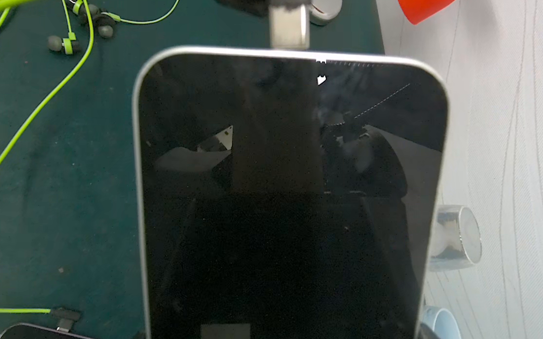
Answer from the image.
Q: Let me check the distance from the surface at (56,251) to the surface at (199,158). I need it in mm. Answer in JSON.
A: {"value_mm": 249}
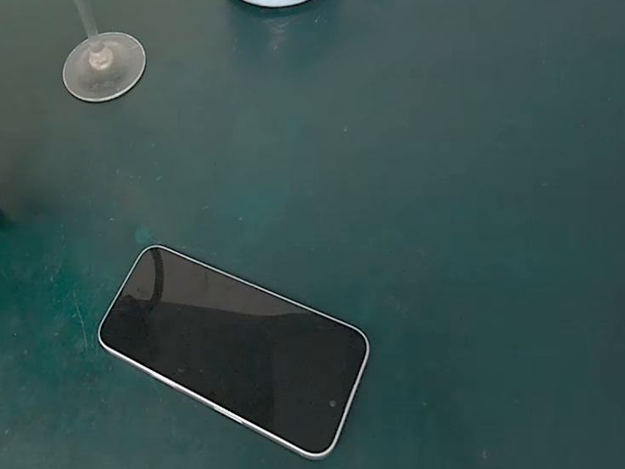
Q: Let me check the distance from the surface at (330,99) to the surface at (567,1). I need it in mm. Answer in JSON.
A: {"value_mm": 182}
